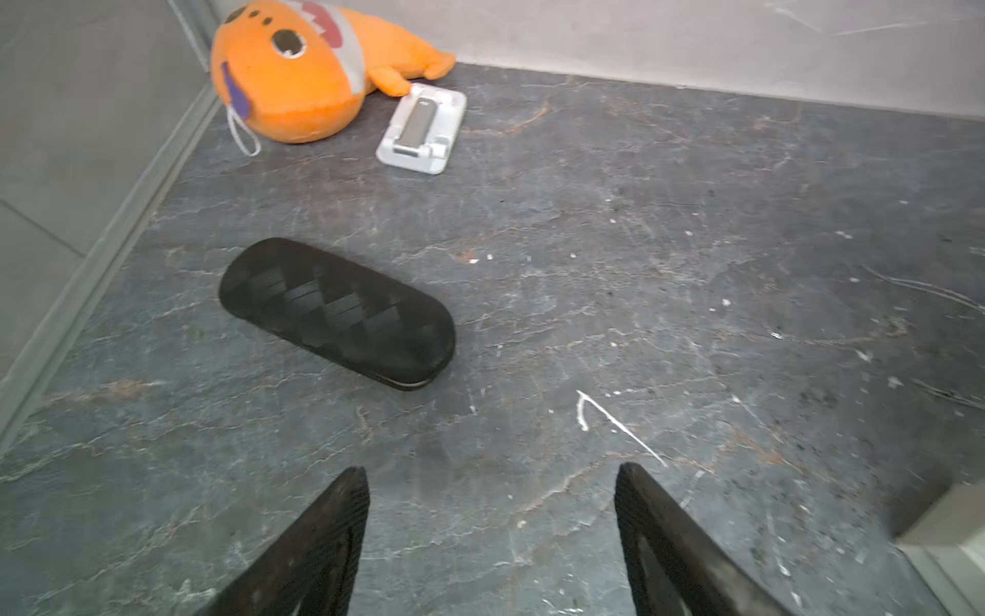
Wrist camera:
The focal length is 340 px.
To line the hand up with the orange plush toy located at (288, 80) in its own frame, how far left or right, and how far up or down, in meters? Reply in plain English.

The gripper should go 0.154 m to the left and 0.105 m up.

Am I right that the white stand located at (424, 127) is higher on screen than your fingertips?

Yes.

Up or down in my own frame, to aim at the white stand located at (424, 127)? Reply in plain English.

Up, toward the white stand located at (424, 127).

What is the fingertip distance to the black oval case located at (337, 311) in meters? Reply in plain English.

0.158 m from the fingertips.

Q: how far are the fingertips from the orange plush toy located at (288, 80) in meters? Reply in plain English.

Estimated at 0.303 m.

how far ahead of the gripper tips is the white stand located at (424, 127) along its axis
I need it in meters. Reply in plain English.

Approximately 0.292 m.

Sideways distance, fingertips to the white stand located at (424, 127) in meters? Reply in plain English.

Estimate: 0.063 m to the left.

